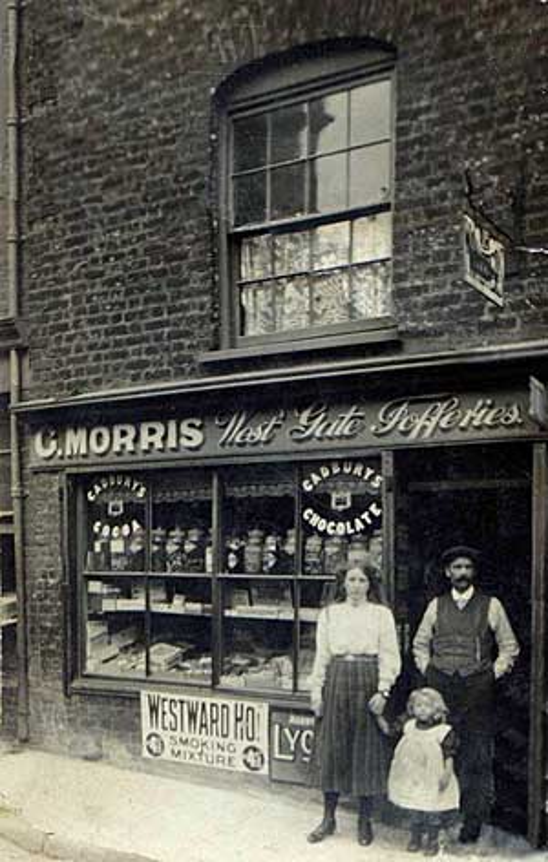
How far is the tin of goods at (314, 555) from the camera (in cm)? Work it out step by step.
Edges: (313, 535), (313, 574)
Physical size ≈ 28.4 cm
Apparent size = 574 − 535 = 39 px
Focal length ≈ 920 px
Distance from the camera = focal length × physical size / apparent size = 920 × 28.4 / 39 = 669.9 cm
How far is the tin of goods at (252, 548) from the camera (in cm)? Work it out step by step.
Edges: (255, 528), (252, 574)
Physical size ≈ 34.4 cm
Apparent size = √((255 − 252)² + (574 − 528)²) = 46 px
Distance from the camera = focal length × physical size / apparent size = 920 × 34.4 / 46 = 688.0 cm
